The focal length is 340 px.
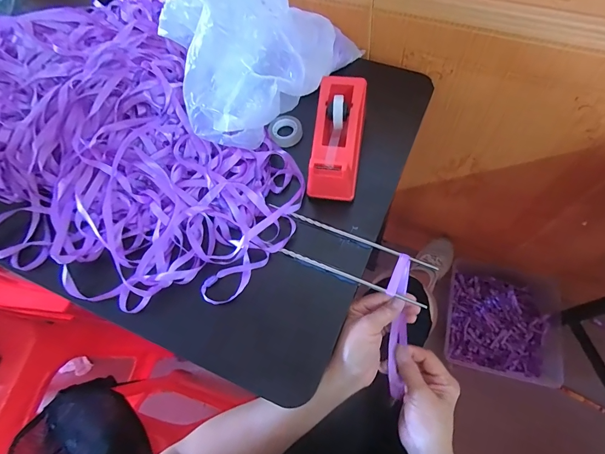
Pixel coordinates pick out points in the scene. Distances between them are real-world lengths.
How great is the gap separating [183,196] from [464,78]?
459mm

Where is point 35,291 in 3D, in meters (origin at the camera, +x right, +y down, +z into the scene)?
(-0.908, 0.221, 1.234)

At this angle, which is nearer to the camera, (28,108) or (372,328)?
(372,328)

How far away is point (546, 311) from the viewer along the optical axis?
0.932 meters

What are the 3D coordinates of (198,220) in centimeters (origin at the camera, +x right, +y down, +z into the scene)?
(-12.7, -0.8, 43.2)

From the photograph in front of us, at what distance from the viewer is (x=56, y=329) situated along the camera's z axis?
0.780 metres

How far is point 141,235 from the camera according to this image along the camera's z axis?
0.446 meters

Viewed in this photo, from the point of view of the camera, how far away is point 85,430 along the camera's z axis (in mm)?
601

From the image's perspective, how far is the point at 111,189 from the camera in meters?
0.440

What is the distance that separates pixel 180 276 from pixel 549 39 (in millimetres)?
560

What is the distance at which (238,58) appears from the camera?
15.27 inches

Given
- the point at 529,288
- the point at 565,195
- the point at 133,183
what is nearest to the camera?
the point at 133,183

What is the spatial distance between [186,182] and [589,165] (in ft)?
2.172

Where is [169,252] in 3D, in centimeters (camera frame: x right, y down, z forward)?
(-16.3, 3.2, 43.5)

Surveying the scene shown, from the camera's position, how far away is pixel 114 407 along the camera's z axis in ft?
2.060

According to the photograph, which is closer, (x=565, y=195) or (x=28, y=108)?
(x=28, y=108)

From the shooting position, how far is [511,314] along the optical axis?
3.091ft

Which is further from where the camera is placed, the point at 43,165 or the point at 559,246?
the point at 559,246

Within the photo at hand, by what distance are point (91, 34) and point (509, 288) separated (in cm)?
112.7

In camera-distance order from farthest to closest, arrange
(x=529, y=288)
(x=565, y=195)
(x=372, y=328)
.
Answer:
(x=529, y=288), (x=565, y=195), (x=372, y=328)

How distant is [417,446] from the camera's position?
1.192ft

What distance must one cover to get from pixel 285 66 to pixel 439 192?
0.582 meters

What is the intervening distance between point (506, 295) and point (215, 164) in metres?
0.923
